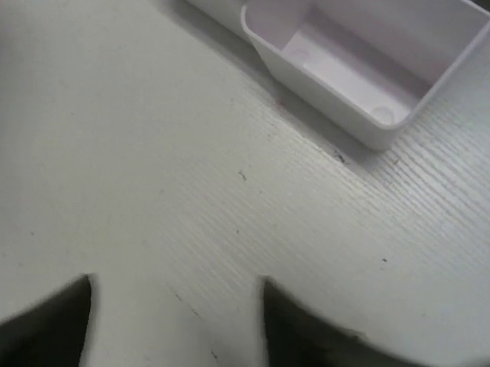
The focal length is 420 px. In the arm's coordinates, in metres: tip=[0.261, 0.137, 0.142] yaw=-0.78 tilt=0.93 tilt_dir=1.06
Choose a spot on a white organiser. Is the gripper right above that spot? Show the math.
White organiser: pixel (365, 46)
Spot straight below the gripper: (253, 263)
Error right in the image: about 0.068 m
Error up in the image: about 0.129 m
Image right, in the arm's axes = (cos(yaw), sin(yaw)) = (cos(-0.78), sin(-0.78)) = (0.711, -0.703)
Image up, in the arm's axes = (-sin(yaw), cos(yaw)) = (0.703, 0.711)
Move = error right * image right + error up * image up = 0.068 * (0.711, -0.703) + 0.129 * (0.703, 0.711) = (0.139, 0.044) m
Target = tip + move = (0.261, 0.137) + (0.139, 0.044) = (0.400, 0.181) m
Length of the move = sqrt(0.139^2 + 0.044^2) = 0.146 m
Lined up (within 0.02 m)? 0.146 >= 0.02, so no
